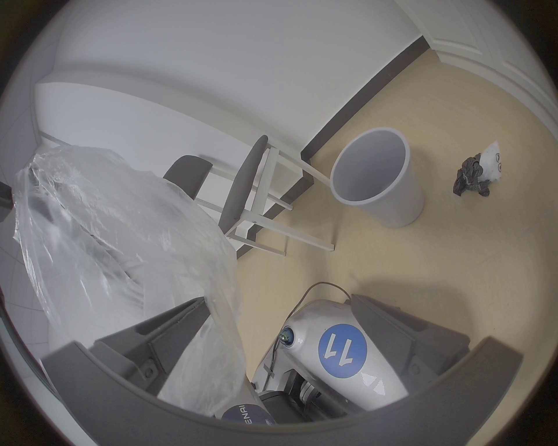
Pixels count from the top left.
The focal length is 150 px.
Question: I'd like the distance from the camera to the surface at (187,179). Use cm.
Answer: 69.7 cm

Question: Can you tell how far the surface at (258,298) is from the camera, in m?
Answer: 1.011 m

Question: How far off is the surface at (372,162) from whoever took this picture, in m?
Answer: 0.413 m

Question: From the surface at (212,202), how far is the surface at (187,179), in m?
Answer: 0.449 m

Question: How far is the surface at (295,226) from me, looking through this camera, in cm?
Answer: 93.9 cm

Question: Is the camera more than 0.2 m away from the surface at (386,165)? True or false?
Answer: true

